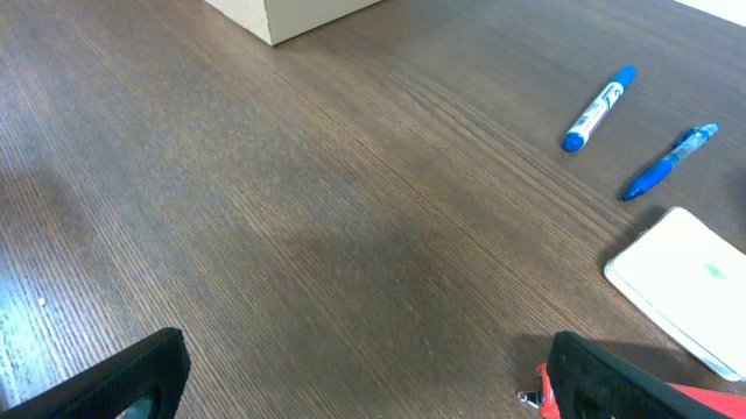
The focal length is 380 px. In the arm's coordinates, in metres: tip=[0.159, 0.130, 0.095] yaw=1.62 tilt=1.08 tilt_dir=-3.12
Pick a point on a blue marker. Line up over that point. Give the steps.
Blue marker: pixel (578, 134)
Where the gripper would land: (357, 417)
Gap right in the picture ≈ 0.165 m
Gap up in the picture ≈ 0.194 m
Picture right, in the arm's axes = (cos(yaw), sin(yaw)) = (cos(1.62), sin(1.62)) = (-0.049, 0.999)
Picture up, in the arm's axes = (-sin(yaw), cos(yaw)) = (-0.999, -0.049)
Move = gap right × picture right + gap up × picture up = 0.165 × (-0.049, 0.999) + 0.194 × (-0.999, -0.049) = (-0.202, 0.155) m
New position = tip + move = (0.159, 0.130) + (-0.202, 0.155) = (-0.043, 0.285) m
Length of the move = √((-0.202)² + 0.155²) = 0.255 m
Lined up to begin with (within 0.02 m)? 0.255 ≥ 0.02, so no
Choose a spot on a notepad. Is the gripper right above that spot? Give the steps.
Notepad: pixel (677, 272)
Where the gripper would land: (357, 417)
Gap right in the picture ≈ 0.188 m
Gap up in the picture ≈ 0.077 m
Picture right, in the arm's axes = (cos(yaw), sin(yaw)) = (cos(1.62), sin(1.62)) = (-0.049, 0.999)
Picture up, in the arm's axes = (-sin(yaw), cos(yaw)) = (-0.999, -0.049)
Move = gap right × picture right + gap up × picture up = 0.188 × (-0.049, 0.999) + 0.077 × (-0.999, -0.049) = (-0.086, 0.184) m
New position = tip + move = (0.159, 0.130) + (-0.086, 0.184) = (0.073, 0.314) m
Length of the move = √((-0.086)² + 0.184²) = 0.203 m
Lined up (within 0.02 m)? 0.203 ≥ 0.02, so no
